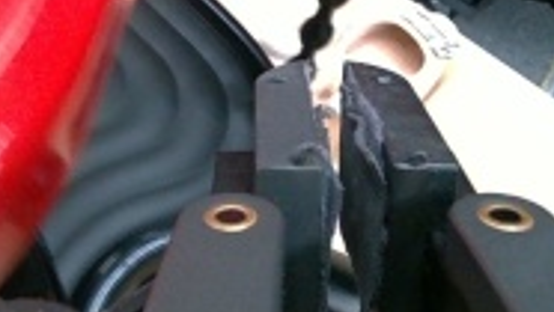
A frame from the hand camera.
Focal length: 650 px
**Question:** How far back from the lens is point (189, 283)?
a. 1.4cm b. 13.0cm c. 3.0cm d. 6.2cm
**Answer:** d.

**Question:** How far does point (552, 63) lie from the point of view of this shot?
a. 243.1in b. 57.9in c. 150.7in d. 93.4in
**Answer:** b.

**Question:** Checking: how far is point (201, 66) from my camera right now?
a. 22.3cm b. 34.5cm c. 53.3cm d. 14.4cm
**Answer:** b.

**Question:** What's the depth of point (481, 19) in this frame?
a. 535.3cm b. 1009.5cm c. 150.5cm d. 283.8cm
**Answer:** c.

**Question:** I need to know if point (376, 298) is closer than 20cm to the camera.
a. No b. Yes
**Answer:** b.

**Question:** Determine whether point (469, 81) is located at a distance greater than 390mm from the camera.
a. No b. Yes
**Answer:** b.

